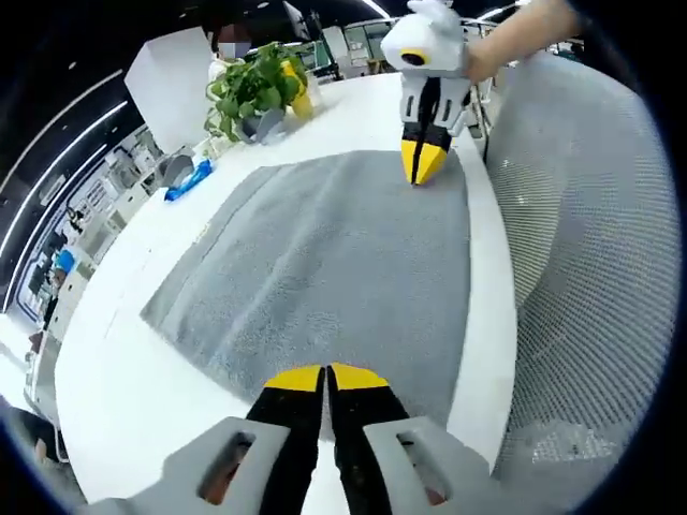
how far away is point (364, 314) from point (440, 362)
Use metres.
0.068 meters
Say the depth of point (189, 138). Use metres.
2.351 meters
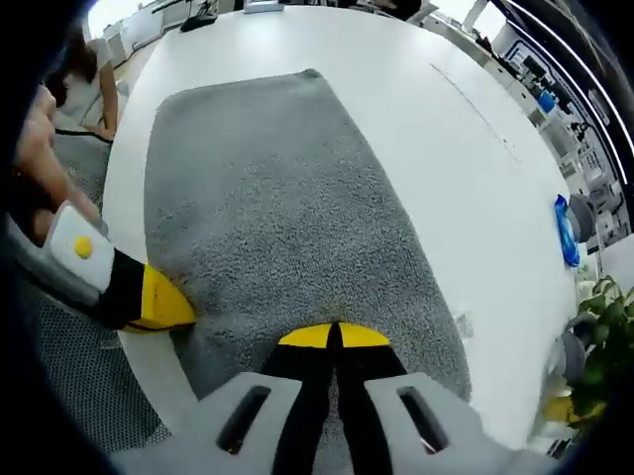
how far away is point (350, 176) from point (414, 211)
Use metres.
0.063 meters
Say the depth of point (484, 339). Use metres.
0.138 meters
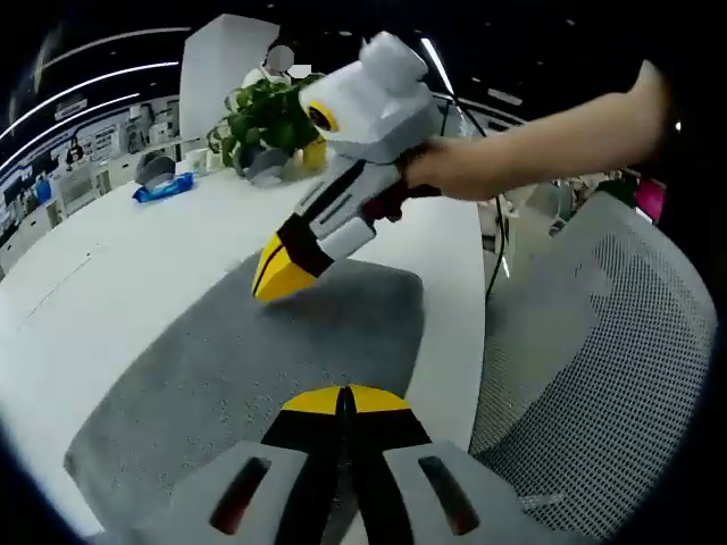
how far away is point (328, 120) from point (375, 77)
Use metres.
0.040 meters
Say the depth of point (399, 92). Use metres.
0.106 meters
